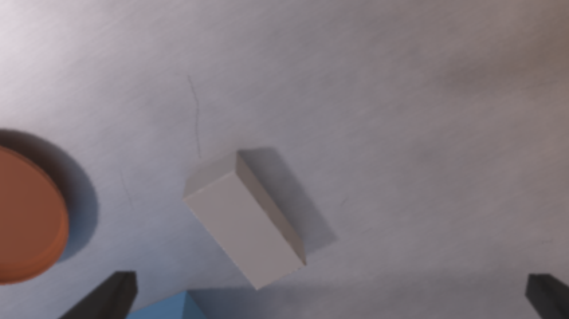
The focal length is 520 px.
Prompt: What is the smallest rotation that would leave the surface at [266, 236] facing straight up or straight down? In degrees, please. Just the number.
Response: 0

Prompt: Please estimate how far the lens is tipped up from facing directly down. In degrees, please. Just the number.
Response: 28

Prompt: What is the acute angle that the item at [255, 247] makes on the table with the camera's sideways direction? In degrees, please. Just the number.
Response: 59

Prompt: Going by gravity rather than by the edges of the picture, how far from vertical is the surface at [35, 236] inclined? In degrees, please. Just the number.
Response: 90

